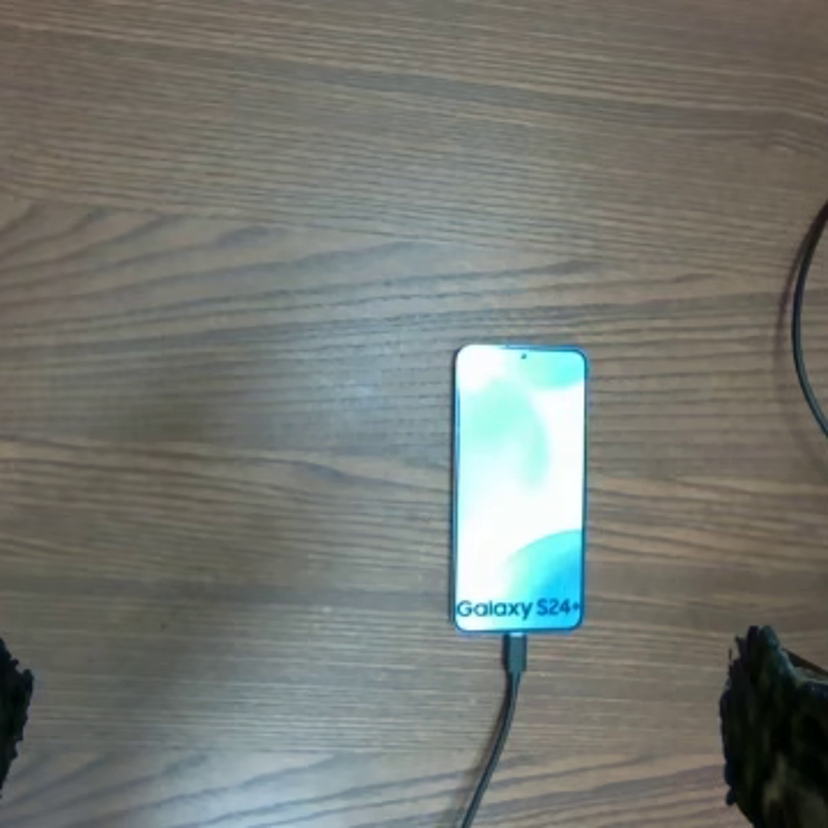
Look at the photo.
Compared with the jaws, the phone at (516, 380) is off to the right.
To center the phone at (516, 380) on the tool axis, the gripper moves 73 millimeters right and 93 millimeters down.
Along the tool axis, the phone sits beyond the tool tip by 310 millimeters.
